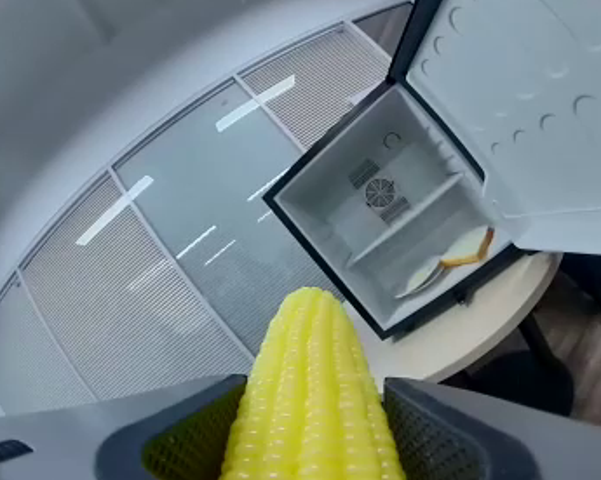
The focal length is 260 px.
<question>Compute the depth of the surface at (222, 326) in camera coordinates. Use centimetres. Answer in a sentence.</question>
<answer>Looking through the camera, the surface at (222, 326) is about 151 cm away.</answer>
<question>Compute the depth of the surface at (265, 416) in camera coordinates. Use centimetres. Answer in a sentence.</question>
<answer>The distance from the camera to the surface at (265, 416) is 9 cm.</answer>
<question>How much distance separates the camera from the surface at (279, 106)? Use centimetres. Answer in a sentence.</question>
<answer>From where the picture was taken, the surface at (279, 106) is about 174 cm away.</answer>
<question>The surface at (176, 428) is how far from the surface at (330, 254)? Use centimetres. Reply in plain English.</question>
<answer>Straight-line distance, the surface at (330, 254) to the surface at (176, 428): 57 cm.</answer>
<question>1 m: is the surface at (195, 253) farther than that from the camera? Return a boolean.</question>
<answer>True</answer>
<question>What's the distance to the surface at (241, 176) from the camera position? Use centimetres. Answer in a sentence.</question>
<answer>The range from the camera to the surface at (241, 176) is 166 cm.</answer>
